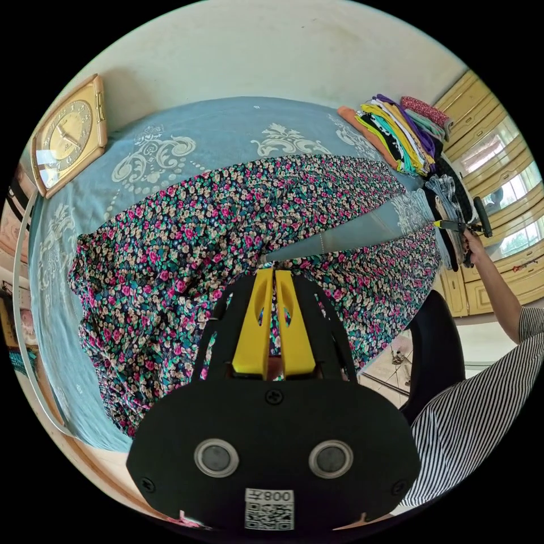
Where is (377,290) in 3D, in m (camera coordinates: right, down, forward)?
(0.243, 0.032, 0.328)

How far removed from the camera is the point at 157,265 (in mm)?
240

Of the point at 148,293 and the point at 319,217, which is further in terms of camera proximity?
the point at 319,217

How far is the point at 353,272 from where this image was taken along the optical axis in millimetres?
325

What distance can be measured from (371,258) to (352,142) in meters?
0.55

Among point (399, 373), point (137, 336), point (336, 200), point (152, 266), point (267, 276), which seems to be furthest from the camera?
point (399, 373)

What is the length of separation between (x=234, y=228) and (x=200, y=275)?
10.2 centimetres

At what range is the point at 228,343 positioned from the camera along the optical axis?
70 millimetres

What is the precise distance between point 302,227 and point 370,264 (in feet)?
0.62

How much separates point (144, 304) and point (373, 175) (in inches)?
29.56

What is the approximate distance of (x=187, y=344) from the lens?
21.9 cm

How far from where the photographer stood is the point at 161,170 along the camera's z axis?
0.27 meters

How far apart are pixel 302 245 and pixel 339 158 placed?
374 mm

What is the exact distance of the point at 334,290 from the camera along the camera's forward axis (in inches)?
11.79

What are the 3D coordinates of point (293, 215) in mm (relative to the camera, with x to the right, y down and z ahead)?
(40, -129, 320)

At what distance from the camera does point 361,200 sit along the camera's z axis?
1.263 feet

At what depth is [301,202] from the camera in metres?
0.33

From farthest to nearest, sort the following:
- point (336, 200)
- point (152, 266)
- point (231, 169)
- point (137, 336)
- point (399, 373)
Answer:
point (399, 373) > point (336, 200) > point (231, 169) > point (152, 266) > point (137, 336)

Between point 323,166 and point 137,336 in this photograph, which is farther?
point 323,166

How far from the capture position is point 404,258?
382mm

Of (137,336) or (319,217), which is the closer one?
(137,336)

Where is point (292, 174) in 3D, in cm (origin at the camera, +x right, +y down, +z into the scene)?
(4.6, -25.5, 35.0)

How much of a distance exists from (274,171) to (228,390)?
0.41 meters
